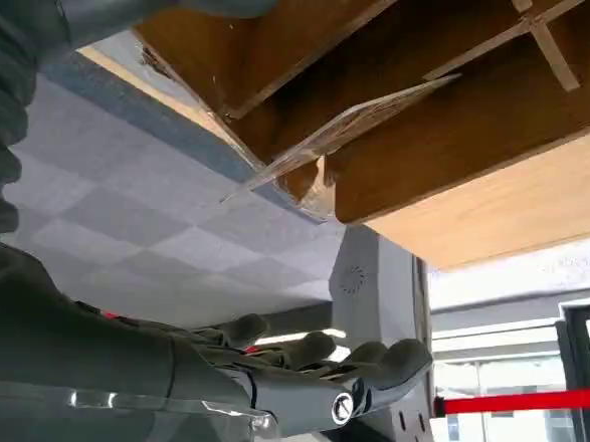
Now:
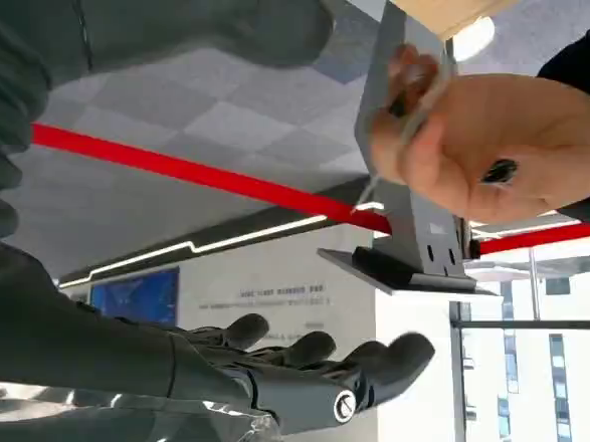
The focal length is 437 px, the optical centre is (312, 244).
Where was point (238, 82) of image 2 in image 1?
[214, 214]
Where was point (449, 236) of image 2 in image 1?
[419, 400]
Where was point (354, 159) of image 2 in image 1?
[317, 287]
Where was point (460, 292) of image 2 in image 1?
out of view
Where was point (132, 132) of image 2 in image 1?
[96, 245]
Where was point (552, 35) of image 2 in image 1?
hidden
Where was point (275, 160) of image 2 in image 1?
[238, 281]
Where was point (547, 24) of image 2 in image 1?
hidden
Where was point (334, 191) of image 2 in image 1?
[295, 313]
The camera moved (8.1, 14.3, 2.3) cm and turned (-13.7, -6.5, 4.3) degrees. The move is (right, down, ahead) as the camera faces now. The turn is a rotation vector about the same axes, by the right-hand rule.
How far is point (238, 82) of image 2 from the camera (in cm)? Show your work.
In image 1: (214, 214)
Lens distortion: small
Corrected for the turn = (214, 214) rotated by (13.7, 6.5, -4.3) degrees = (256, 113)
Shift in y = 113 - 82 = 31 px
Pixels from centre = 113 - 244 = -131 px
Depth = (focal length · move down - pixels from centre · move ahead) / shift = (437 · 14.3 - (-131) · 2.3) / 31 = (6249.1 - (-301.3)) / 31 = 6550.4 / 31 = 211.3 cm
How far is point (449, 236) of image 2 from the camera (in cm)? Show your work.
In image 1: (419, 400)
Lens distortion: small
Corrected for the turn = (419, 400) rotated by (13.7, 6.5, -4.3) degrees = (474, 283)
Shift in y = 283 - 236 = 47 px
Pixels from centre = 283 - 244 = 39 px
Depth = (focal length · move down - pixels from centre · move ahead) / shift = (437 · 14.3 - 39 · 2.3) / 47 = (6249.1 - 89.7) / 47 = 6159.4 / 47 = 131.1 cm
